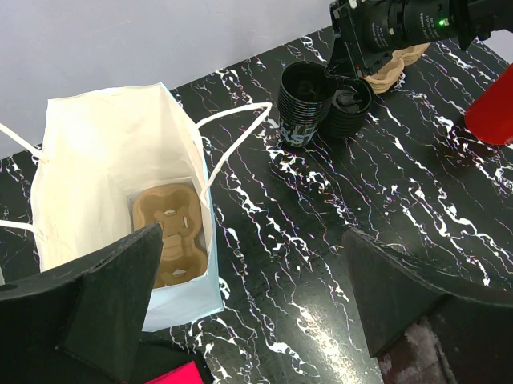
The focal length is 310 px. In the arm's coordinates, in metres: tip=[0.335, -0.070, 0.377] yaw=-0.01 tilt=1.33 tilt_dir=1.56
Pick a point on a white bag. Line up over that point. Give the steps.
White bag: at (116, 143)
Going straight down, the gripper lands at: (248, 315)
Error right in the image ≈ -0.168 m
Error up in the image ≈ 0.175 m
Image right, in the arm's axes = (cos(yaw), sin(yaw)) = (cos(-0.01), sin(-0.01)) = (1.000, -0.010)
Image up, in the arm's axes = (-sin(yaw), cos(yaw)) = (0.010, 1.000)
Move = error right × image right + error up × image up = -0.168 × (1.000, -0.010) + 0.175 × (0.010, 1.000) = (-0.166, 0.177) m
Target = tip + move = (0.335, -0.070) + (-0.166, 0.177) = (0.169, 0.107) m
Distance to move = √((-0.166)² + 0.177²) = 0.243 m
Lined up to begin with (within 0.02 m)? 0.243 ≥ 0.02, so no
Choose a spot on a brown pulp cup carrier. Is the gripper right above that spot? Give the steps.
Brown pulp cup carrier: at (170, 206)
Going straight down, the gripper lands at: (248, 315)
Error right in the image ≈ -0.137 m
Error up in the image ≈ 0.169 m
Image right, in the arm's axes = (cos(yaw), sin(yaw)) = (cos(-0.01), sin(-0.01)) = (1.000, -0.010)
Image up, in the arm's axes = (-sin(yaw), cos(yaw)) = (0.010, 1.000)
Move = error right × image right + error up × image up = -0.137 × (1.000, -0.010) + 0.169 × (0.010, 1.000) = (-0.135, 0.170) m
Target = tip + move = (0.335, -0.070) + (-0.135, 0.170) = (0.200, 0.100) m
Distance to move = √((-0.135)² + 0.170²) = 0.217 m
Lined up (within 0.02 m)? 0.217 ≥ 0.02, so no
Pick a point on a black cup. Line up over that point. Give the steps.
Black cup: at (296, 116)
Going straight down, the gripper lands at: (248, 315)
Error right in the image ≈ 0.069 m
Error up in the image ≈ 0.293 m
Image right, in the arm's axes = (cos(yaw), sin(yaw)) = (cos(-0.01), sin(-0.01)) = (1.000, -0.010)
Image up, in the arm's axes = (-sin(yaw), cos(yaw)) = (0.010, 1.000)
Move = error right × image right + error up × image up = 0.069 × (1.000, -0.010) + 0.293 × (0.010, 1.000) = (0.072, 0.292) m
Target = tip + move = (0.335, -0.070) + (0.072, 0.292) = (0.407, 0.222) m
Distance to move = √(0.072² + 0.292²) = 0.301 m
Lined up to begin with (within 0.02 m)? 0.301 ≥ 0.02, so no
